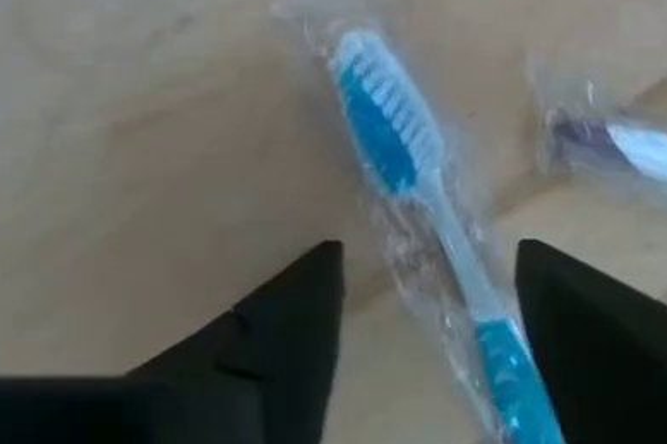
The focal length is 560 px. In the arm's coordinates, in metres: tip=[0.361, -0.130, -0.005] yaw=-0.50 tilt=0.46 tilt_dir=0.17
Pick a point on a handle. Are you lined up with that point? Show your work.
Handle: pixel (518, 395)
Spot straight below the gripper: (424, 258)
Error right in the picture ≈ 0.020 m
Error up in the picture ≈ -0.031 m
Picture right, in the arm's axes = (cos(yaw), sin(yaw)) = (cos(-0.50), sin(-0.50)) = (0.878, -0.479)
Picture up, in the arm's axes = (-sin(yaw), cos(yaw)) = (0.479, 0.878)
Move = error right × picture right + error up × picture up = 0.020 × (0.878, -0.479) + (-0.031) × (0.479, 0.878) = (0.003, -0.037) m
New position = tip + move = (0.361, -0.130) + (0.003, -0.037) = (0.364, -0.167) m
Length of the move = √(0.003² + (-0.037)²) = 0.037 m
Lined up (within 0.02 m)? 0.037 ≥ 0.02, so no
